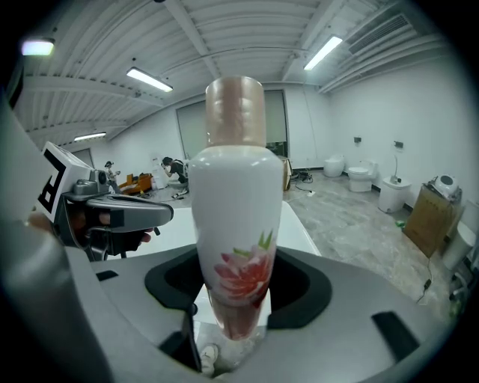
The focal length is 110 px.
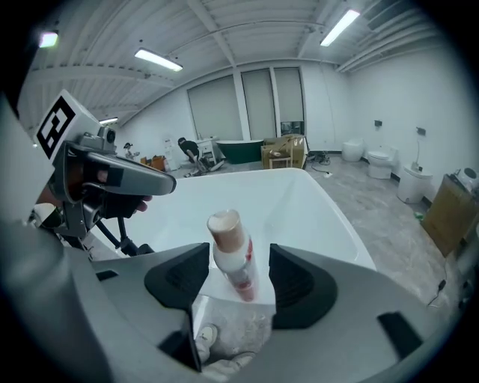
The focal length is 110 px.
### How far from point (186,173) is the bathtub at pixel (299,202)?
Approximately 3.41 meters.

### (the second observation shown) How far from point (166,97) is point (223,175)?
It's about 4.39 meters.

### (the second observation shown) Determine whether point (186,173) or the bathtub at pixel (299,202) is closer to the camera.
The bathtub at pixel (299,202) is nearer.

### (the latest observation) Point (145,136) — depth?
About 3.67 meters from the camera.

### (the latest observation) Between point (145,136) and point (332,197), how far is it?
Around 6.15 meters.

